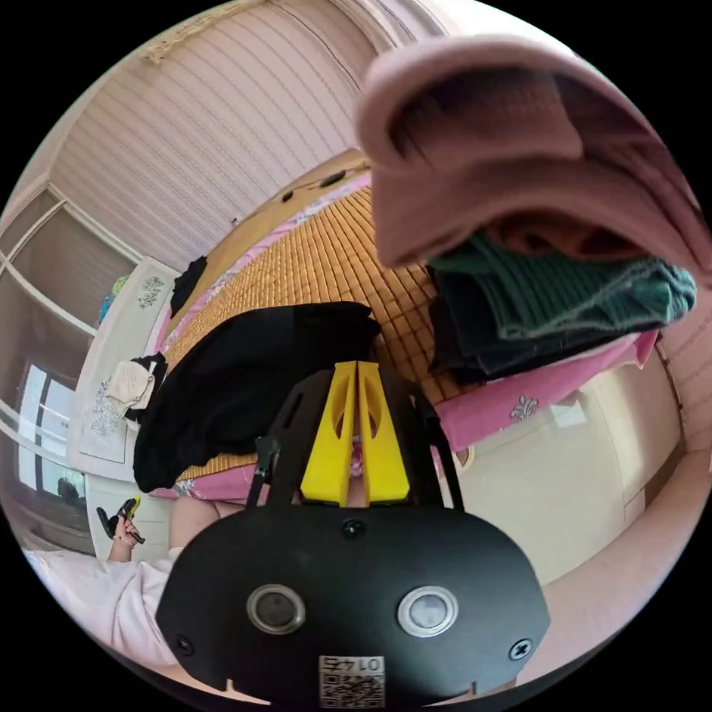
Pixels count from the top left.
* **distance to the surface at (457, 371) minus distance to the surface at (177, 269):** -47.8in
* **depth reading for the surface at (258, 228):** 37.7in
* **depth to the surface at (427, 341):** 11.5in
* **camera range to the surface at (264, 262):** 27.1in
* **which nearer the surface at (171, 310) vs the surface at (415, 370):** The surface at (415, 370)
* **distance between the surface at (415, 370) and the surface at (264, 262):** 26.9in
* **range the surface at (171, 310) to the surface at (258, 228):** 39.2in
